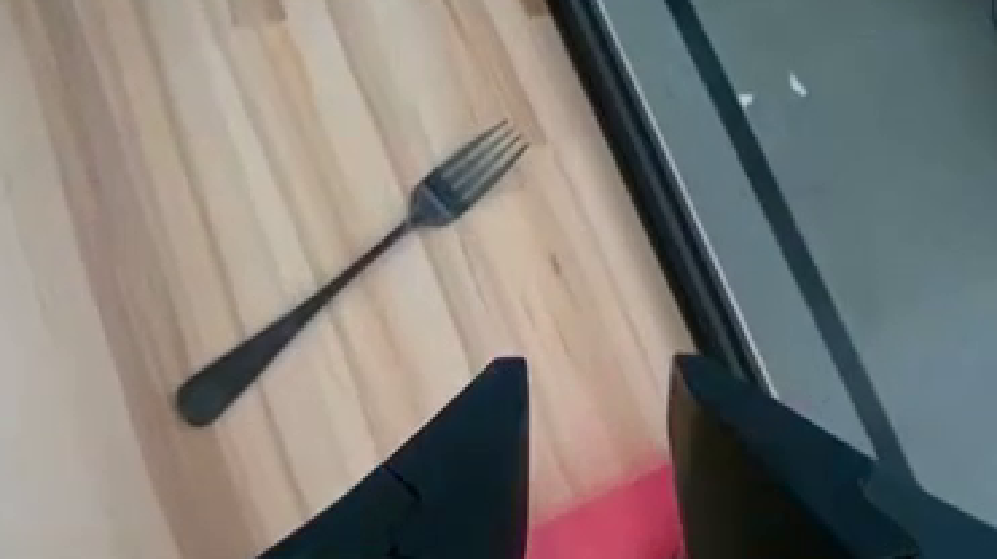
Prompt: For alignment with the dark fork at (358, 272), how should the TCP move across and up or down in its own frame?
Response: The gripper should go 0.086 m left and 0.098 m down.

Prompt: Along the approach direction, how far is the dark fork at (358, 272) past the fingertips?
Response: 0.270 m forward.

